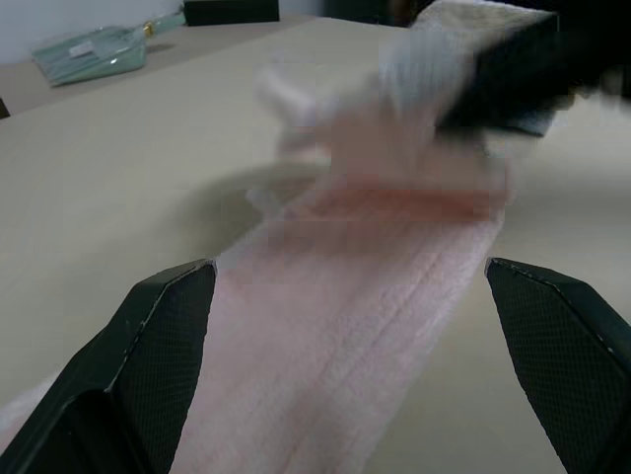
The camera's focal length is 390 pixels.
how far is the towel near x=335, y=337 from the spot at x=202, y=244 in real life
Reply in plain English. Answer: Measured point to point, the spot at x=202, y=244 and the towel near x=335, y=337 are 101 millimeters apart.
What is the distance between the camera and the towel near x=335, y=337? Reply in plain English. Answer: From where the picture was taken, the towel near x=335, y=337 is about 172 millimeters away.
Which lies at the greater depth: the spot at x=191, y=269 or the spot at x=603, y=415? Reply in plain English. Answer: Between the spot at x=191, y=269 and the spot at x=603, y=415, the object deeper in the scene is the spot at x=191, y=269.
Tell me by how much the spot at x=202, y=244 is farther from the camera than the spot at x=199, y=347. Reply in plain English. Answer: The range offset of the spot at x=202, y=244 beyond the spot at x=199, y=347 is 138 millimeters.
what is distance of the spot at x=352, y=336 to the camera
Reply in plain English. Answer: From where the picture was taken, the spot at x=352, y=336 is about 173 millimeters away.
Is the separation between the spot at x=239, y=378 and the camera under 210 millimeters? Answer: Yes.
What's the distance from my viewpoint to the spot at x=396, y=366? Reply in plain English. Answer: The spot at x=396, y=366 lies at roughly 164 millimeters from the camera.
